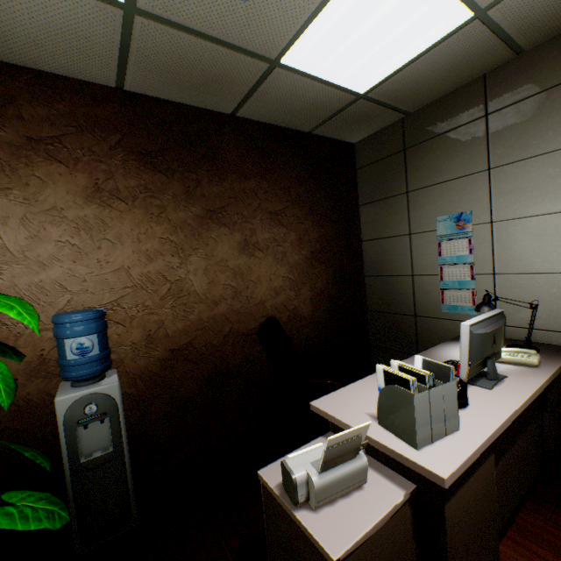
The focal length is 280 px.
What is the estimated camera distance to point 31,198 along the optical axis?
78.2 inches

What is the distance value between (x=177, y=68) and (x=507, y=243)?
10.3 feet

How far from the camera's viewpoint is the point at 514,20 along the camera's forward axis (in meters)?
1.97

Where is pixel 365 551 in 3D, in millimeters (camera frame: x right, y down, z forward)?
(322, 1032, 1067)

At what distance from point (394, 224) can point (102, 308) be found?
317 cm

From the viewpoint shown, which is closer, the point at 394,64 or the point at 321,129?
the point at 394,64

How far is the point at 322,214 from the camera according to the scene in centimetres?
350

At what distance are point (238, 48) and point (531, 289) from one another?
10.0ft

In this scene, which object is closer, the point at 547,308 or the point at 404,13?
the point at 404,13

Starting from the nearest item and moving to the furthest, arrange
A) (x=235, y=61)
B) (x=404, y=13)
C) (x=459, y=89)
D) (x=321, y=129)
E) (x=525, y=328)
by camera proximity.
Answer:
1. (x=404, y=13)
2. (x=235, y=61)
3. (x=525, y=328)
4. (x=459, y=89)
5. (x=321, y=129)

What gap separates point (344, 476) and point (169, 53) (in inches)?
109

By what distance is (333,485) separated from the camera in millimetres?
1183

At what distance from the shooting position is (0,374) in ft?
4.39

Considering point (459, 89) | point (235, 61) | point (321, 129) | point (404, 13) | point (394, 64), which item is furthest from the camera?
point (321, 129)

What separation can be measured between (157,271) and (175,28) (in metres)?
1.71

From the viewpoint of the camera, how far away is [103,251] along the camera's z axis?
222 cm

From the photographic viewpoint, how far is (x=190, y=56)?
6.62 feet

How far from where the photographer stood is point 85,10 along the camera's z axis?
1602 millimetres

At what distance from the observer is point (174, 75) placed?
2199mm

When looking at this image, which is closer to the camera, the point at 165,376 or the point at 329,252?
the point at 165,376

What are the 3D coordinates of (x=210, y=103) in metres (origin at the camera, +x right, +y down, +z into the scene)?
(-0.65, -1.64, 2.61)

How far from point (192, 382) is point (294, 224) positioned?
6.52 ft

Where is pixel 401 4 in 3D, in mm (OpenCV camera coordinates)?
(762, -1730, 1761)
